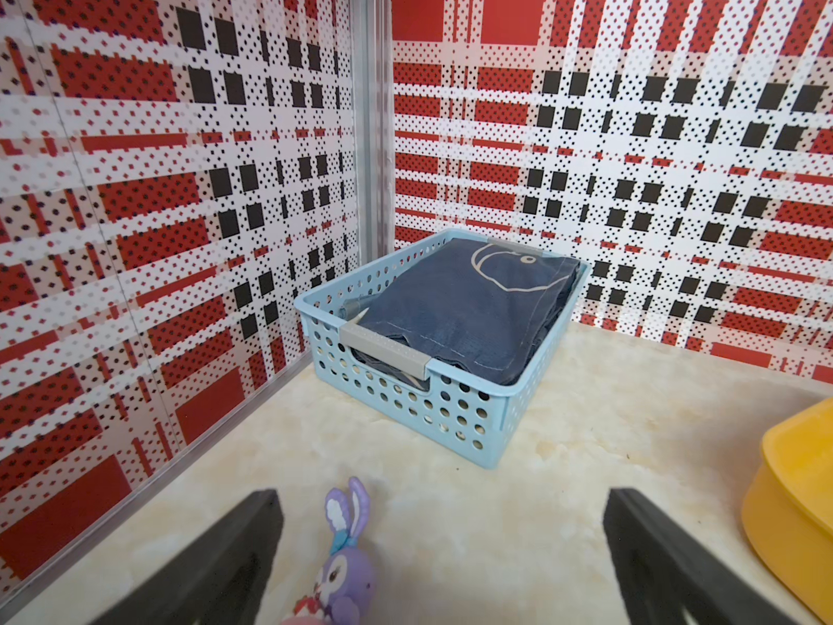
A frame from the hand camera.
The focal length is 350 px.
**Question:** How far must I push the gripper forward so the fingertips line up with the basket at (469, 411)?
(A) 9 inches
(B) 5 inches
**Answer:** B

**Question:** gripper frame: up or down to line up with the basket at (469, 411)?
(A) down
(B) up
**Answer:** A

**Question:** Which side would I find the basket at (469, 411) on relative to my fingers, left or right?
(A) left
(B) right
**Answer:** B

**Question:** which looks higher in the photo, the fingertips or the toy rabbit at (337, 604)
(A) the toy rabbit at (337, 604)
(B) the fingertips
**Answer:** B

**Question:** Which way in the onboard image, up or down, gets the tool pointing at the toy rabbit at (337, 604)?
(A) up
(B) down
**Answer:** B

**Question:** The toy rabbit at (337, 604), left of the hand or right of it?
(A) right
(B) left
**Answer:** B

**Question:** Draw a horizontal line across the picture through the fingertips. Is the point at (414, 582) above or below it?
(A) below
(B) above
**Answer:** A

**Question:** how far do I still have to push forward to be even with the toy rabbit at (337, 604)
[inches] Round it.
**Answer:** 1 inch

